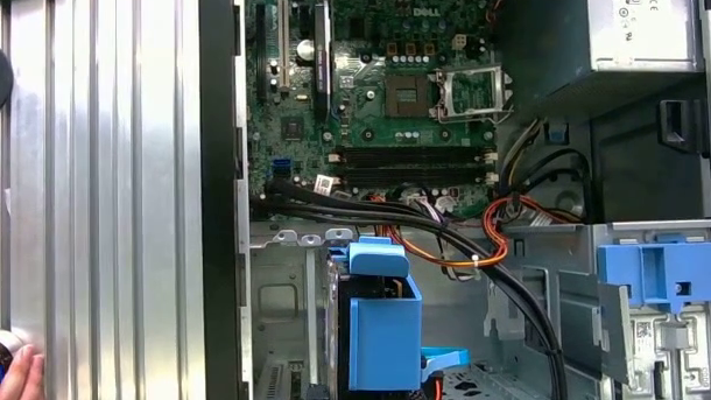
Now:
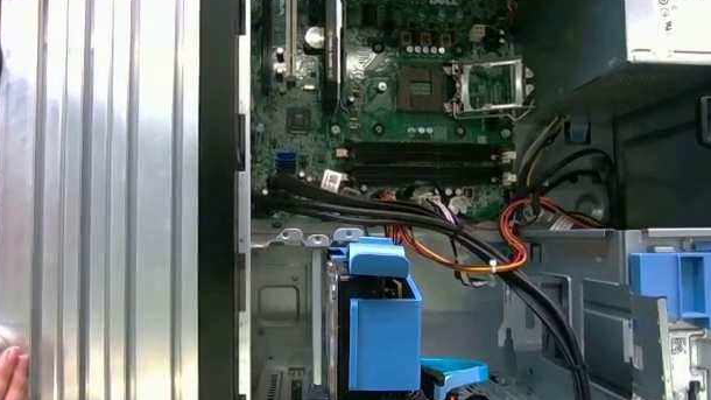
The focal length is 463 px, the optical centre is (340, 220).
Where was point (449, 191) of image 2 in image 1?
[435, 192]
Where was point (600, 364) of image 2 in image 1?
[575, 348]
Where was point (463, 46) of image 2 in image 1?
[446, 54]
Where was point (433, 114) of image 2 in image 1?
[419, 120]
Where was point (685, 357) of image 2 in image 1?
[650, 339]
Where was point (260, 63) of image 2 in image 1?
[255, 75]
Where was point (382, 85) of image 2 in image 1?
[371, 93]
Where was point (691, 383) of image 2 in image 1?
[656, 363]
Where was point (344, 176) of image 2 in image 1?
[336, 180]
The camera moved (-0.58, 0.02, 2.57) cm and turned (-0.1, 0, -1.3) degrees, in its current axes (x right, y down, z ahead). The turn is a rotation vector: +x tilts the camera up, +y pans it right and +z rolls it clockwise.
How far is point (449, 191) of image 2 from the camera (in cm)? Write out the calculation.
Match in image 1: (435, 192)
Lens distortion: small
With the camera's turn undone = (435, 192) rotated by (0.1, 0, 1.3) degrees = (436, 193)
Shift in x = 436 − 449 = -13 px
Pixels from centre = 436 − 340 = 96 px
Depth = (focal length × move right − pixels from centre × move ahead) / shift = (463 × (-0.58) − 96 × 2.57) / (-13) = (-268.54 − 246.72) / (-13) = -515.26 / (-13) = 39.6 cm
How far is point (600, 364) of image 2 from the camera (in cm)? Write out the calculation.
Match in image 1: (575, 348)
Lens distortion: small
With the camera's turn undone = (575, 348) rotated by (0.1, 0, 1.3) degrees = (572, 352)
Shift in x = 572 − 600 = -28 px
Pixels from centre = 572 − 340 = 232 px
Depth = (focal length × move right − pixels from centre × move ahead) / shift = (463 × (-0.58) − 232 × 2.57) / (-28) = (-268.54 − 596.24) / (-28) = -864.78 / (-28) = 30.9 cm
